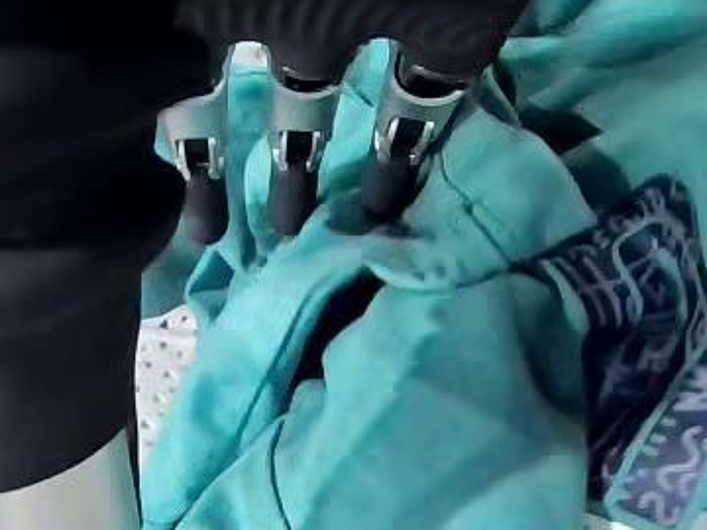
The spot at 207,77 appears at a camera distance of 6.8 centimetres.
Judging by eye, the spot at 442,181 is 13.5 centimetres from the camera.
The Euclidean distance from the spot at 662,169 to the spot at 207,77 measures 12.0 centimetres.
The spot at 493,187 is at a depth of 13.2 centimetres.
Of the two, the spot at 493,144 and the spot at 46,491, the one nearest the camera is the spot at 46,491.
Measured from the camera, the closer of the spot at 128,470 and the spot at 662,169 is the spot at 128,470.
Between the spot at 46,491 and the spot at 493,187, the distance is 10.4 centimetres.
